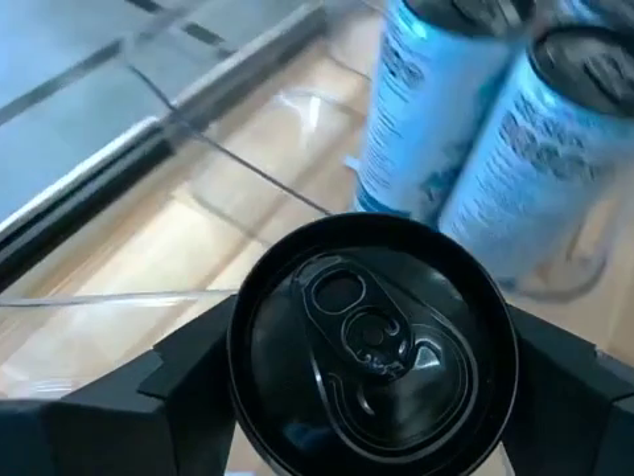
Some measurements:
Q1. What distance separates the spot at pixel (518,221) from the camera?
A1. 7.1 in

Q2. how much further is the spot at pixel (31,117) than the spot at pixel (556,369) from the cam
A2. 56.4 in

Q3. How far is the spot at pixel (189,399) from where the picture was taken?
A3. 2.7 in

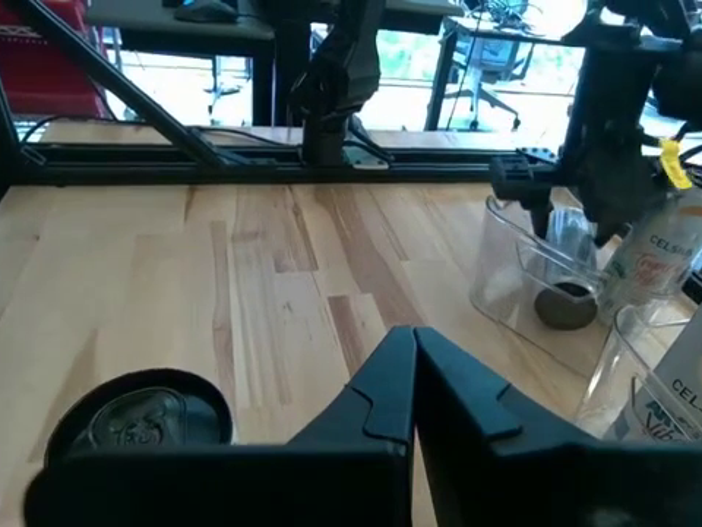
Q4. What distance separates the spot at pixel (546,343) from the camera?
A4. 16.5 in

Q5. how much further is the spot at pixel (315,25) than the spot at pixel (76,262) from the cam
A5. 21.9 in

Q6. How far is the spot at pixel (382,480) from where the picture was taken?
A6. 1.4 in

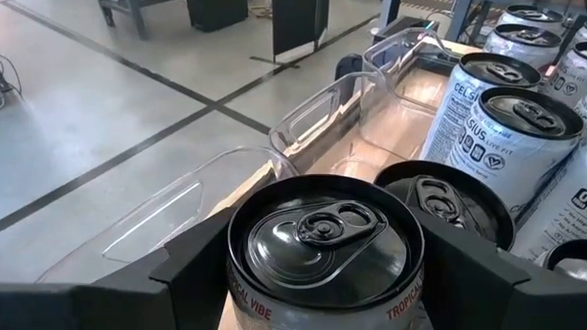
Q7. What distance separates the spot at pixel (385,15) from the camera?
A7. 118.0 in

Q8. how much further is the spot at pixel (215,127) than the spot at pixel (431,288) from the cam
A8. 71.7 in

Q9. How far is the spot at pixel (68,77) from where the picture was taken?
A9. 93.8 in

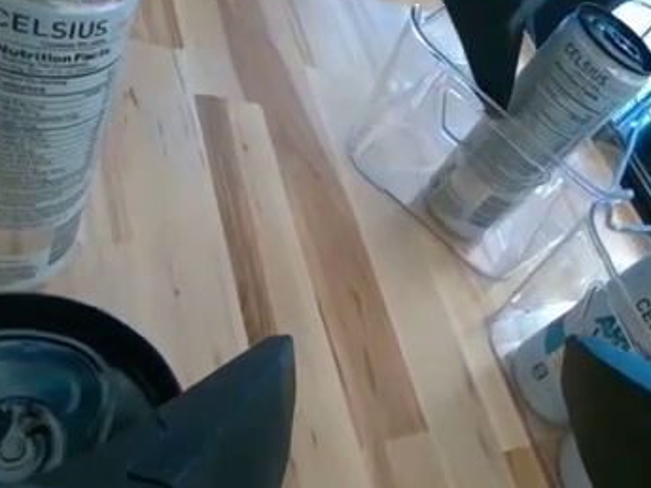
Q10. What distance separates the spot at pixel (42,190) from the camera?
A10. 8.7 in

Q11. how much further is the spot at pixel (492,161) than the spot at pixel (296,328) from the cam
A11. 2.4 in

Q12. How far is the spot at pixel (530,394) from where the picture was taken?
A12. 13.6 in

